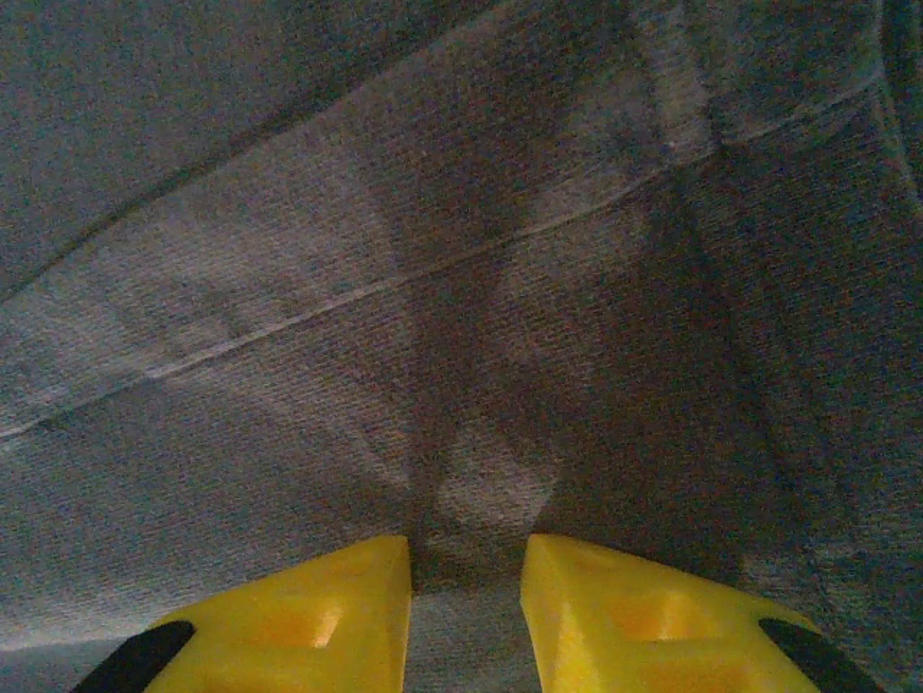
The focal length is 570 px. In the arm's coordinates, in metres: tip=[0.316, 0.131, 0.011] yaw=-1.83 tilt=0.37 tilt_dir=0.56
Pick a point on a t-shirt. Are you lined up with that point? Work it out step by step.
T-shirt: pixel (434, 217)
Going straight down, the gripper lands at: (475, 558)
Error right in the picture: about -0.004 m
Error up in the picture: about 0.055 m
Picture right, in the arm's axes = (cos(yaw), sin(yaw)) = (cos(-1.83), sin(-1.83)) = (-0.256, -0.967)
Picture up, in the arm's axes = (-sin(yaw), cos(yaw)) = (0.967, -0.256)
Move = error right * picture right + error up * picture up = -0.004 * (-0.256, -0.967) + 0.055 * (0.967, -0.256) = (0.054, -0.010) m
Goal = tip + move = (0.316, 0.131) + (0.054, -0.010) = (0.370, 0.121) m
Length of the move = sqrt(0.054^2 + (-0.010)^2) = 0.055 m
Lined up (within 0.02 m)? 0.055 >= 0.02, so no
